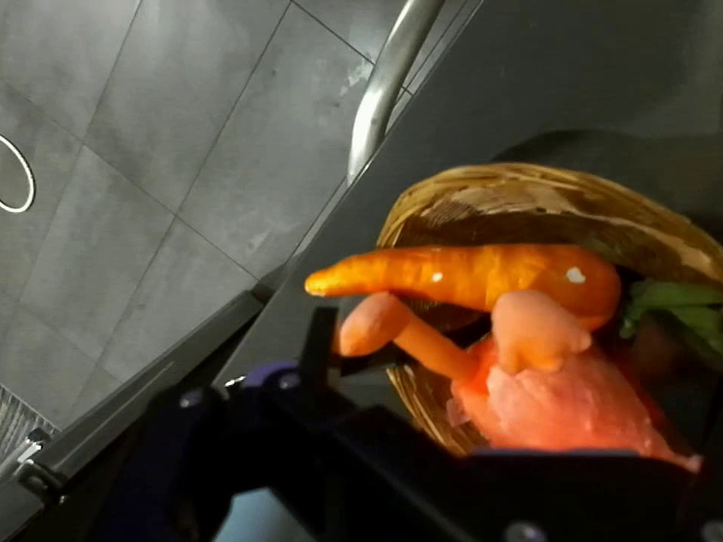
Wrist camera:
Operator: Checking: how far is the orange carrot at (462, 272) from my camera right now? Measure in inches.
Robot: 9.5
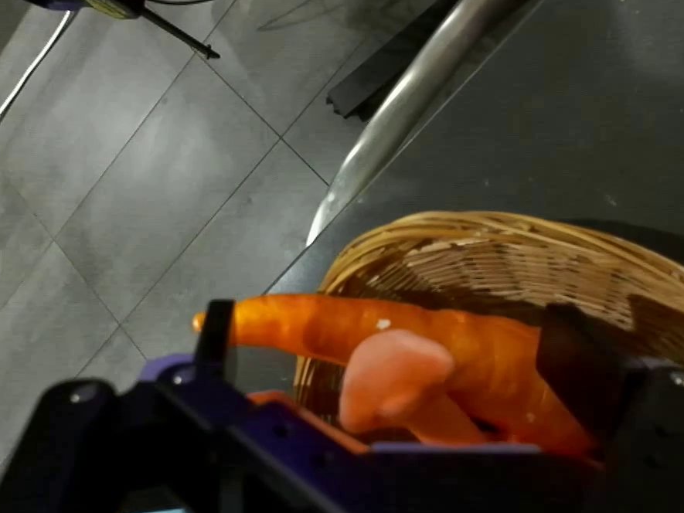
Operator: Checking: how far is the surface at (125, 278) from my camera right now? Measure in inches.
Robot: 53.3
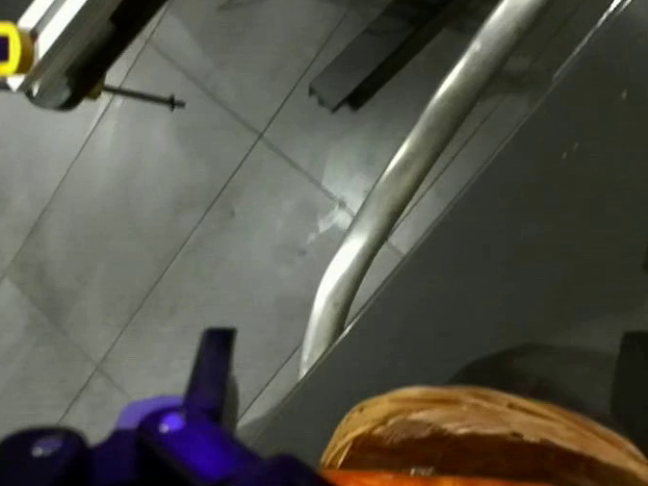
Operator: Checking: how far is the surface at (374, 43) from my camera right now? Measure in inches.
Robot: 46.5
